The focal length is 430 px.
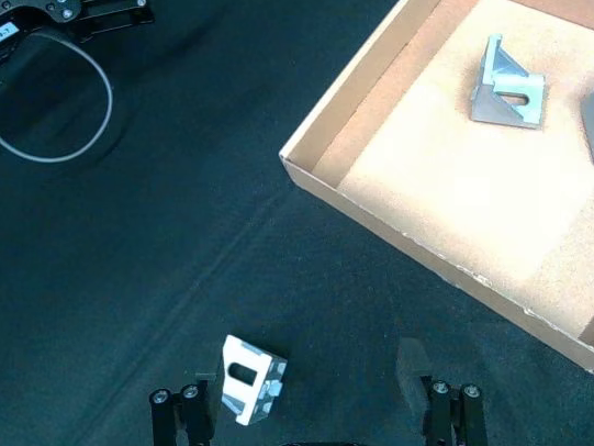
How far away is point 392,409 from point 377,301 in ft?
0.191

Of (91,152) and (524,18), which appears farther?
(91,152)

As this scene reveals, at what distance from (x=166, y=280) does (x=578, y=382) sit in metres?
0.241

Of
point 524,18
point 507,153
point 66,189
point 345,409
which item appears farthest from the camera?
point 66,189

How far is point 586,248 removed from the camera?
0.805ft

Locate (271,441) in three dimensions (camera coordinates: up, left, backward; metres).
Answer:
(-0.122, 0.014, -0.244)

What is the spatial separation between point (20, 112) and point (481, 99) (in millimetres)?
357

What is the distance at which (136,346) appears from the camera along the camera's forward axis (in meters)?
0.274

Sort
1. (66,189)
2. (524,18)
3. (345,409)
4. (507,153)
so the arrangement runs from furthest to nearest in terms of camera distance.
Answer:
(66,189) > (524,18) > (507,153) > (345,409)

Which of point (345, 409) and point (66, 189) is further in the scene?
point (66, 189)

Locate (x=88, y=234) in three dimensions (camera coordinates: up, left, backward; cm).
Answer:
(-0.8, 15.1, -30.5)

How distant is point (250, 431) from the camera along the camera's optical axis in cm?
24.7

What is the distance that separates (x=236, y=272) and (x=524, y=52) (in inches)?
9.48

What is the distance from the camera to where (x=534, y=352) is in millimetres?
235

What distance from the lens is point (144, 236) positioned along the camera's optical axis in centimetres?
29.7

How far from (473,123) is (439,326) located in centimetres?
13.1

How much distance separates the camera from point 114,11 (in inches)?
9.67

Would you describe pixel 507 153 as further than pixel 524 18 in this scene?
No

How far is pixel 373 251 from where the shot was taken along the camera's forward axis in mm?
267

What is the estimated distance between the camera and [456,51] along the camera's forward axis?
30.0 cm

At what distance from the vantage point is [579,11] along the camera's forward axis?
0.282 m

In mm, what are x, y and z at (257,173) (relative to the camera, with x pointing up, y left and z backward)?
(35, 27, -297)

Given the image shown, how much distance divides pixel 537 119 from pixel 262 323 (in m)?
0.208
